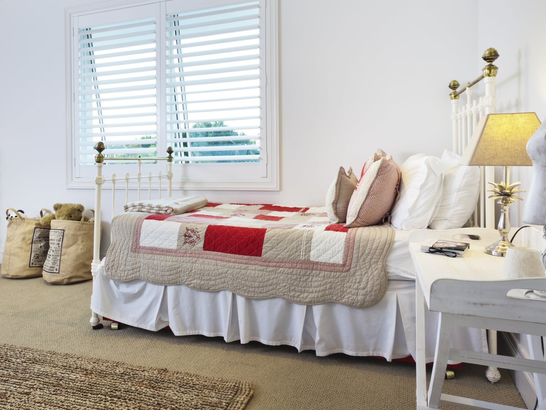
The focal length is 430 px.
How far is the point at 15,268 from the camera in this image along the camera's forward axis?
341 centimetres

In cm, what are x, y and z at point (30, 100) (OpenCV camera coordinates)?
(-225, -96, 375)

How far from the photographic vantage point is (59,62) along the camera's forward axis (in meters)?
3.64

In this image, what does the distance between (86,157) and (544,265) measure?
3476 mm

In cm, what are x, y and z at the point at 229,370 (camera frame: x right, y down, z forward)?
(-20, 75, 201)

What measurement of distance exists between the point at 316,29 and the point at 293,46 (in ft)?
0.64

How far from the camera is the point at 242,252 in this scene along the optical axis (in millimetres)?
2181

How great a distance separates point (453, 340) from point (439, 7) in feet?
6.67

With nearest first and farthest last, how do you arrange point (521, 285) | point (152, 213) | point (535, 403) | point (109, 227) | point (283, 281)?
point (521, 285) < point (535, 403) < point (283, 281) < point (152, 213) < point (109, 227)

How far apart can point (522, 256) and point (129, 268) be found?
74.7 inches

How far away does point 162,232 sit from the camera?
234cm

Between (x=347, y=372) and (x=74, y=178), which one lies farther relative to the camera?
(x=74, y=178)

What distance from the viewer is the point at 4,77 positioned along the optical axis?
3.80 meters

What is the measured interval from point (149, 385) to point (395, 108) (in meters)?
2.23

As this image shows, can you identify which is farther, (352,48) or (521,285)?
(352,48)

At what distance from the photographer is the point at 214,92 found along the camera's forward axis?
325 cm

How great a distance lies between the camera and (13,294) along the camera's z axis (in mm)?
3051

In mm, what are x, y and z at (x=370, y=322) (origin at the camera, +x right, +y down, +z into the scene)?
(450, 545, 2092)

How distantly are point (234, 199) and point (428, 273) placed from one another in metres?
2.19

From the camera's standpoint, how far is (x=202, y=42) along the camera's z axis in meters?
3.23

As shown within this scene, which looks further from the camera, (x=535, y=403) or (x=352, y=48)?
(x=352, y=48)

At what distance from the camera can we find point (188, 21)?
328cm

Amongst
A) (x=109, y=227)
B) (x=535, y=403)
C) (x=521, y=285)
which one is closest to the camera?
(x=521, y=285)
